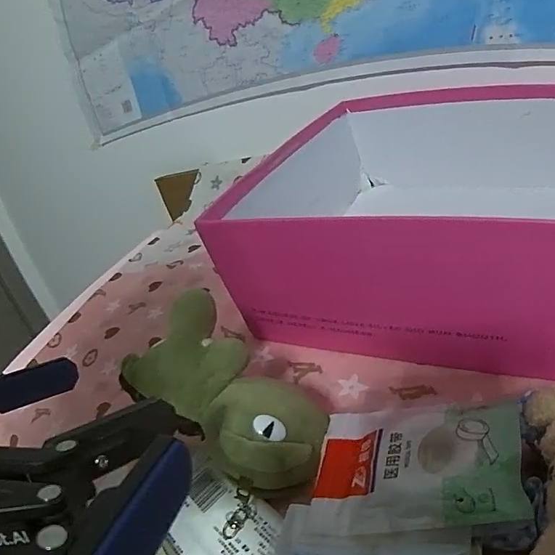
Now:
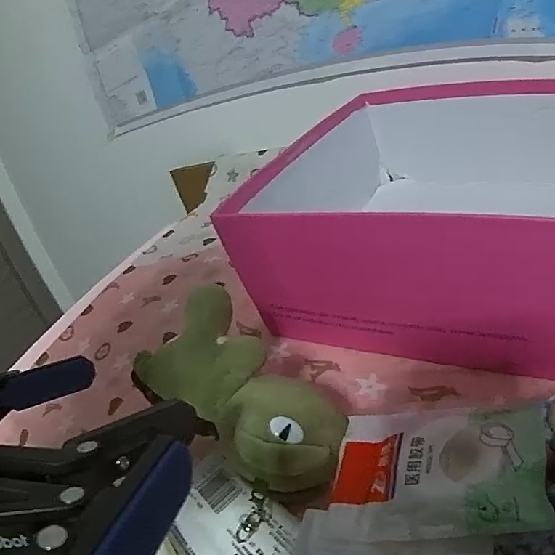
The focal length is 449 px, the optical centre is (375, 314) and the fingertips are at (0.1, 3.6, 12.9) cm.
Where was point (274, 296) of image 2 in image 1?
[257, 301]
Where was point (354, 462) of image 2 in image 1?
[336, 458]
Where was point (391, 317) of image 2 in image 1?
[372, 319]
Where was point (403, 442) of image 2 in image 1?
[382, 438]
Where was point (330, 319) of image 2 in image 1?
[313, 322]
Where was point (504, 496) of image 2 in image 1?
[480, 488]
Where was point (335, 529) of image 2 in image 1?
[317, 523]
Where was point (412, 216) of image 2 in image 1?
[394, 220]
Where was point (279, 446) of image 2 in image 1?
[263, 444]
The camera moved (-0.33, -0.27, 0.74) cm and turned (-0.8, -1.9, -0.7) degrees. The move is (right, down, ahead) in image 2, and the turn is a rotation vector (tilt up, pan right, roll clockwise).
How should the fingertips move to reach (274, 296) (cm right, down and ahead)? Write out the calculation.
Match in image 1: (257, 301)
Lens distortion: small
Without the rotation = (257, 301) rotated by (0.8, 1.9, 0.7) degrees = (273, 294)
Shift in y = 294 - 296 = -2 px, too small to triangulate
Estimated depth ≈ 29.5 cm
Right of the camera ≈ -6.8 cm
Down from the camera ≈ -1.2 cm
Offset = (right, down, depth) - fingertips = (-6.8, -1.2, 29.5) - (0.1, 3.6, 12.9) = (-6.9, -4.8, 16.6) cm
Would the fingertips close on that exact spot? no
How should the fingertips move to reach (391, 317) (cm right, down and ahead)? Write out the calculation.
Match in image 1: (372, 319)
Lens distortion: small
Without the rotation = (372, 319) rotated by (0.8, 1.9, 0.7) degrees = (387, 313)
Shift in x = 387 - 391 = -4 px, too small to triangulate
Estimated depth ≈ 25.9 cm
Right of the camera = (x - centre x) * depth / focal length = (391 - 375) * 25.9 / 449 = 0.9 cm
Down from the camera = (y - centre y) * depth / focal length = (317 - 314) * 25.9 / 449 = 0.2 cm
Offset = (right, down, depth) - fingertips = (0.9, 0.2, 25.9) - (0.1, 3.6, 12.9) = (0.8, -3.4, 13.0) cm
Would the fingertips close on that exact spot? no
